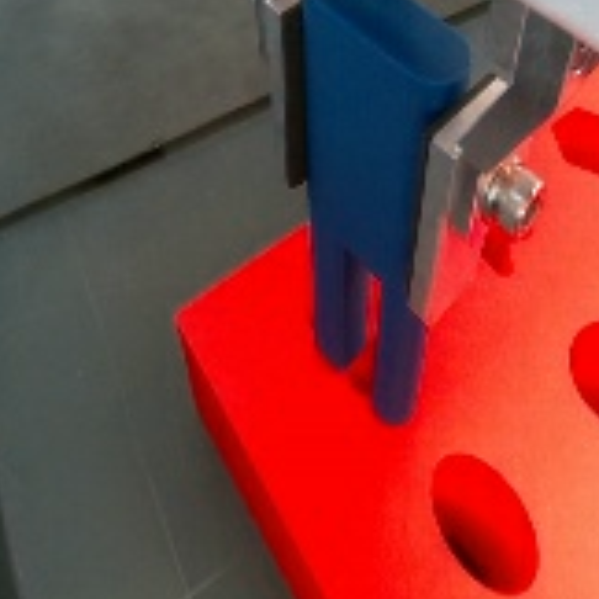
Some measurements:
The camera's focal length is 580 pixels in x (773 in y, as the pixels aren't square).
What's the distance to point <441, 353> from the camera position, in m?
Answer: It's roughly 0.20 meters from the lens.
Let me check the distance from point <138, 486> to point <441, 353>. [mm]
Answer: 126 millimeters or so.
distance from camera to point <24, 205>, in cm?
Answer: That's 30 centimeters.
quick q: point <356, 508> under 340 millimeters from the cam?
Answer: Yes.
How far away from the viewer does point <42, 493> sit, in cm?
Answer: Approximately 23 centimeters.
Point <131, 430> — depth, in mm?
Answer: The camera is 246 millimeters from point <131, 430>.
